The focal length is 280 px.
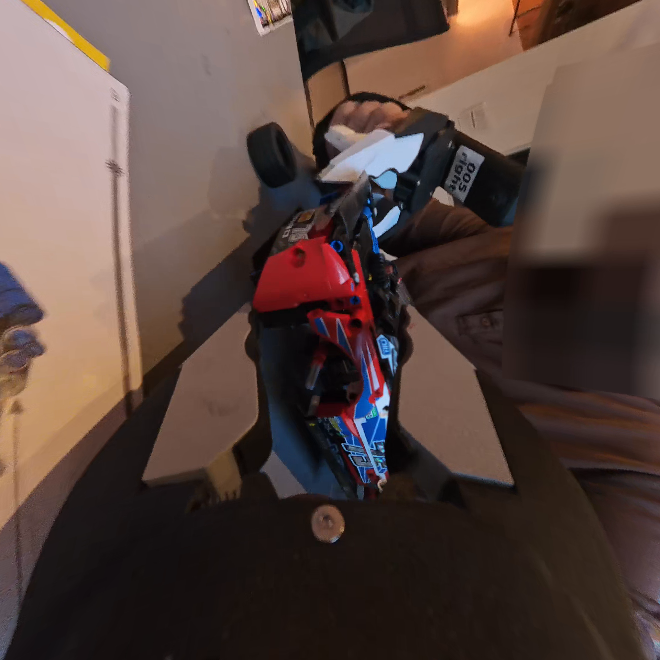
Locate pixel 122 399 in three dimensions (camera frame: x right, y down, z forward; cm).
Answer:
(-7.3, 2.4, 9.7)

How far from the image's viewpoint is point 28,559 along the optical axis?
0.07 meters

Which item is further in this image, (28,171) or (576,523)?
(28,171)

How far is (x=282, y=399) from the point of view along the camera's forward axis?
19.4 centimetres

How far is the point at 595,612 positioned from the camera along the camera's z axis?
0.04 metres

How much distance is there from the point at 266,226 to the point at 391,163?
4.11 inches

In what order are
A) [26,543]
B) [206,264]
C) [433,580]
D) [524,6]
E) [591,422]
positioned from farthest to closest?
1. [524,6]
2. [591,422]
3. [206,264]
4. [26,543]
5. [433,580]

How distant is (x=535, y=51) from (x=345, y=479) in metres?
3.77

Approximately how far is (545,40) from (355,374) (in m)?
5.84

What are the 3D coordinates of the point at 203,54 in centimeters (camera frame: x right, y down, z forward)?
(-8.4, -18.2, 18.3)

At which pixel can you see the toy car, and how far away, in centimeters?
[336,342], 12.9 centimeters

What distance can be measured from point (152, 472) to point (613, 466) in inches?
17.42

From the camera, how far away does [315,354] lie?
15.1 centimetres

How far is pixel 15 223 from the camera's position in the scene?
0.251 feet

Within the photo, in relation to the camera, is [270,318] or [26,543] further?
[270,318]

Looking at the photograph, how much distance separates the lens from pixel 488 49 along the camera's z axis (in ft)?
13.98

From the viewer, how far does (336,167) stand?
173 mm

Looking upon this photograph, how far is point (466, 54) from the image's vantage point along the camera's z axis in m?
4.34
